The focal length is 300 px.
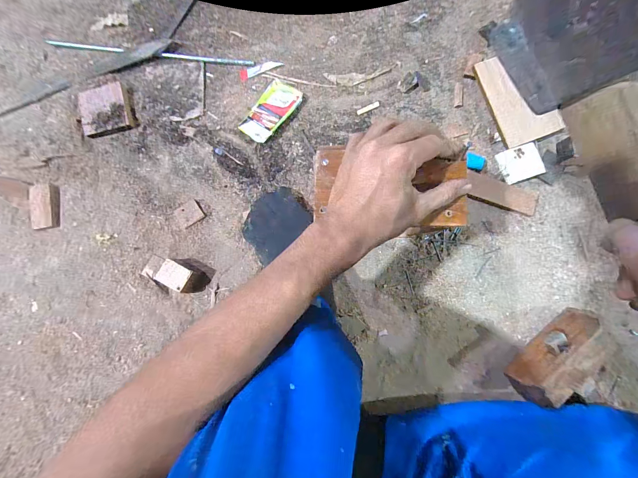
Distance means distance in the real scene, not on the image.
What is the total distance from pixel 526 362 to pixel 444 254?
0.180 metres

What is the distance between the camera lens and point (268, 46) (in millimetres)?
541

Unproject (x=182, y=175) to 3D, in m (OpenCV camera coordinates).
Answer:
(-0.237, -0.110, 0.521)

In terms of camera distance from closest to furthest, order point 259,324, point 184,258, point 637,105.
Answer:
point 637,105
point 259,324
point 184,258

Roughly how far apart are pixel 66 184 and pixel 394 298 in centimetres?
59.8

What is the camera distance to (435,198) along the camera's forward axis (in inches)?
10.76

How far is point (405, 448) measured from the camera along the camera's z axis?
39.2 cm

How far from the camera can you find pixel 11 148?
54.6cm

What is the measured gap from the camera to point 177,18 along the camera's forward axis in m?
0.556

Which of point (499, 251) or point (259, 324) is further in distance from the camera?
point (499, 251)

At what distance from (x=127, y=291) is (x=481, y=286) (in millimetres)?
567

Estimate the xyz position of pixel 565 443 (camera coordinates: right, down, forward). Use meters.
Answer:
(0.307, 0.254, 0.374)

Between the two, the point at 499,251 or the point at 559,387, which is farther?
the point at 499,251

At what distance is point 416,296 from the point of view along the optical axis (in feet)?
1.523

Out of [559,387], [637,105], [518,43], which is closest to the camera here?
[637,105]

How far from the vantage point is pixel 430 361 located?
1.484 ft

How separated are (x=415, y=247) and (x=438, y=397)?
8.79 inches

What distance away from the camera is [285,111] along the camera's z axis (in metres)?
0.506

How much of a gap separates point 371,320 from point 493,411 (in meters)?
0.206

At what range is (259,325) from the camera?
21.7cm

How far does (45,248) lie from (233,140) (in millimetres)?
378

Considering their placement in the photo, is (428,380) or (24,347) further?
(24,347)

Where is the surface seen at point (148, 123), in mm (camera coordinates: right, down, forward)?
(-302, -205, 531)
